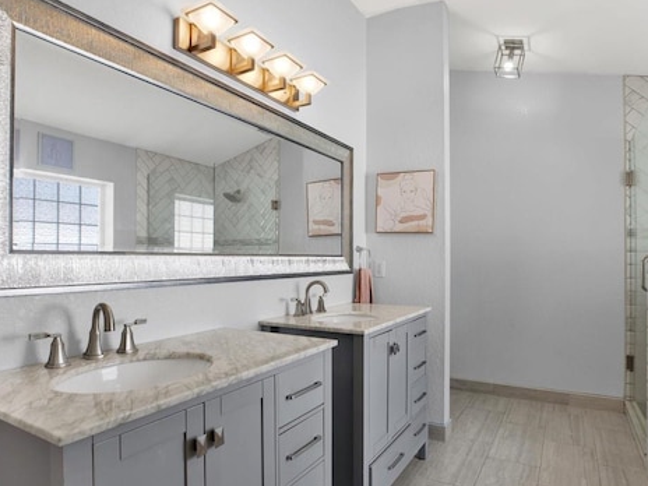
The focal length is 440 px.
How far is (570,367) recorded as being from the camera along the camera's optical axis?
3.33m

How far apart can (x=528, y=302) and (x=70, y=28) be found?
340cm

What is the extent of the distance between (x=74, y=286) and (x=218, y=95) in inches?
38.3

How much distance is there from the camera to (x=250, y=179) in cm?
206

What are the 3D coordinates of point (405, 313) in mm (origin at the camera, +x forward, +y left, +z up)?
(2365, -451, -388)

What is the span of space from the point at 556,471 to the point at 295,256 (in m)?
1.88

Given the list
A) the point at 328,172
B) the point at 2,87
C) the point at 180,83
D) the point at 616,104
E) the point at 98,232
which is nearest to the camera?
the point at 2,87

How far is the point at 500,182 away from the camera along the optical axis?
361 centimetres

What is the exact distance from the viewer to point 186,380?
110 cm

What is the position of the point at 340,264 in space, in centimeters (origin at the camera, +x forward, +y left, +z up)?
(276, -11, -14)

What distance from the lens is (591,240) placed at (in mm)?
3295

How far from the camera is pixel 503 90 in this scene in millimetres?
3635

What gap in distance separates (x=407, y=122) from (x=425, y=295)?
118cm

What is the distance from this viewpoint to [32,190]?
126 centimetres

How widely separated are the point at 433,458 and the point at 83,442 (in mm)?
2186

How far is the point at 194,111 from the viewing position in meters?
1.78

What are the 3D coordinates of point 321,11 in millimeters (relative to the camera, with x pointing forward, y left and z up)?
(2673, 5, 1368)

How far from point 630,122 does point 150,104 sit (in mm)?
3390

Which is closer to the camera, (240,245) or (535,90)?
(240,245)

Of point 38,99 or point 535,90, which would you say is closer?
point 38,99

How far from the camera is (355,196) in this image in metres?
2.99

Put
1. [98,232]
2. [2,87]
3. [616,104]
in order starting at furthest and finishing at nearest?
[616,104] → [98,232] → [2,87]

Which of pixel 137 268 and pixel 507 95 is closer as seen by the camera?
pixel 137 268
